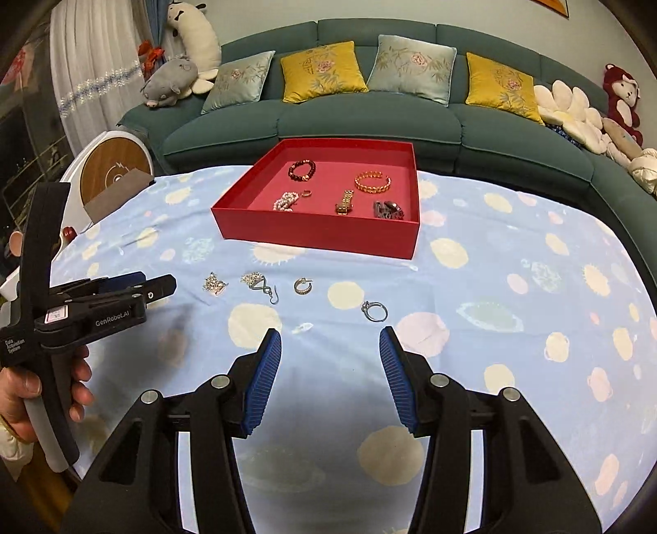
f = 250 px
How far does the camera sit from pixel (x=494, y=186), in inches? Along the camera's viewing axis, pixel (x=494, y=186) is 14.1 inches out.
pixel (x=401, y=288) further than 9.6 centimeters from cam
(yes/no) Yes.
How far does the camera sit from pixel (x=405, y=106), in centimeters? Seen from the camera, pixel (x=405, y=106) lies at a depth of 81.5 centimeters.
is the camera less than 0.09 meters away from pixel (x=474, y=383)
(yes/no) No.
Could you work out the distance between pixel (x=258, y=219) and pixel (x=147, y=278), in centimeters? From pixel (x=258, y=219) to pixel (x=147, y=278) it is 17.9 centimeters.
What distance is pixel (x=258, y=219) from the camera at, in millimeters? The camera is separated from pixel (x=258, y=219) by 272 millimeters.
